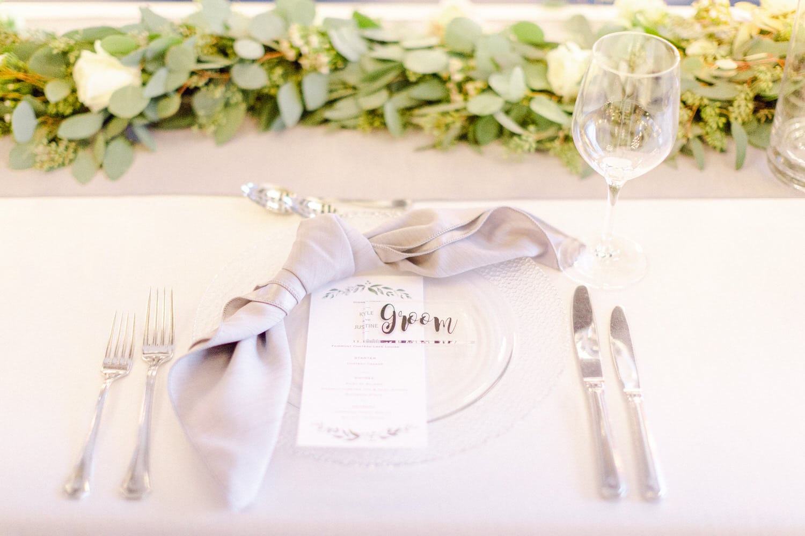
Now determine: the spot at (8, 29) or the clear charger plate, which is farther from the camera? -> the spot at (8, 29)
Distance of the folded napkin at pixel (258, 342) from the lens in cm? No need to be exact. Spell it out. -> eighty-one centimetres
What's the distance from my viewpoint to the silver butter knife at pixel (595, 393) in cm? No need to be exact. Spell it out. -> seventy-nine centimetres
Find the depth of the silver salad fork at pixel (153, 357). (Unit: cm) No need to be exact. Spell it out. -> eighty-three centimetres
